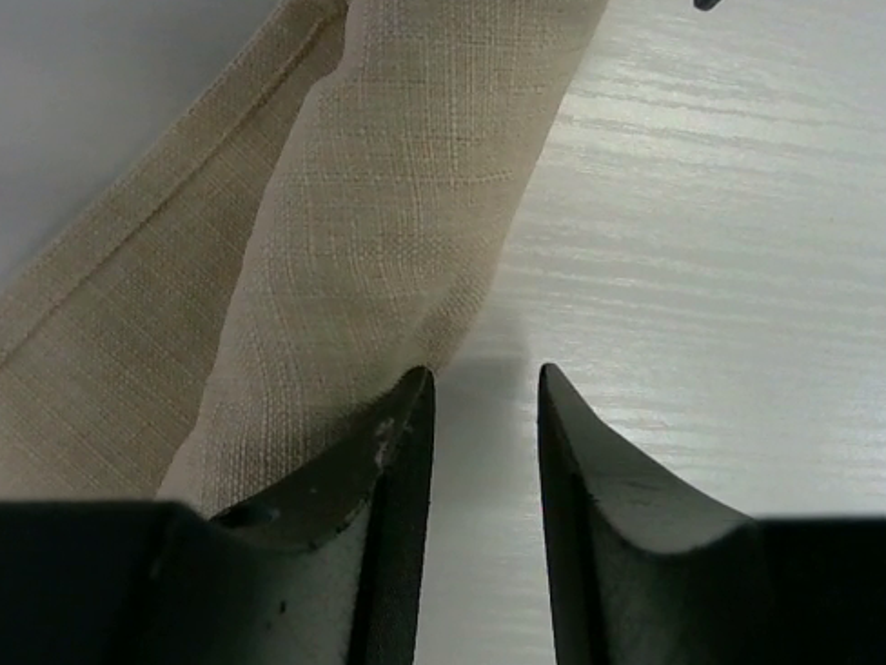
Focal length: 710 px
sideways move to the napkin roll @ (423,162) ... Left by 0.9 centimeters.
remaining gripper advance to the napkin roll @ (423,162) ... 1.4 centimeters.
